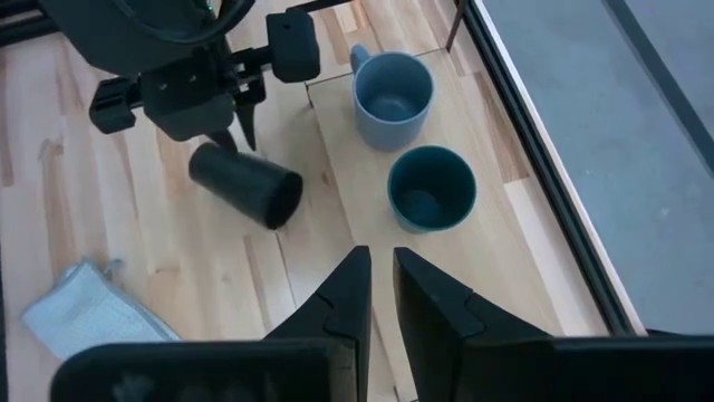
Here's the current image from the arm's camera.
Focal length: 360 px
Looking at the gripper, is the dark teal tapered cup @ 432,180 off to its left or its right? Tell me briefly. right
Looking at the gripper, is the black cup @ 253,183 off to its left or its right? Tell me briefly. left
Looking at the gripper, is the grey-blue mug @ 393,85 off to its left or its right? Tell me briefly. right
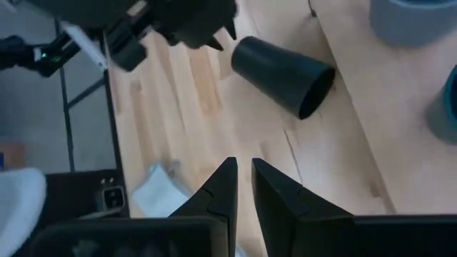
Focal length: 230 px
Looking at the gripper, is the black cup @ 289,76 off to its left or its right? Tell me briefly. right
